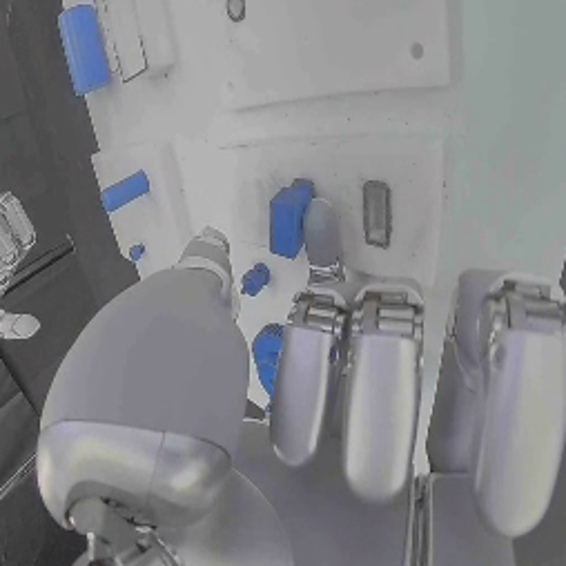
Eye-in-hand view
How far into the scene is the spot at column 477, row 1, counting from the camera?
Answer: The camera is 7.3 centimetres from the spot at column 477, row 1.
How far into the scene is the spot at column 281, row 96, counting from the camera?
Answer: The camera is 12.7 centimetres from the spot at column 281, row 96.
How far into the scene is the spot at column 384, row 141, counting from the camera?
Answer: The camera is 11.1 centimetres from the spot at column 384, row 141.
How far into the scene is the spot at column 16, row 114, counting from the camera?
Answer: The camera is 67.6 centimetres from the spot at column 16, row 114.
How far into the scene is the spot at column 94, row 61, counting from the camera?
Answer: The camera is 19.1 centimetres from the spot at column 94, row 61.
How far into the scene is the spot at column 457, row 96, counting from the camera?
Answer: The camera is 9.3 centimetres from the spot at column 457, row 96.
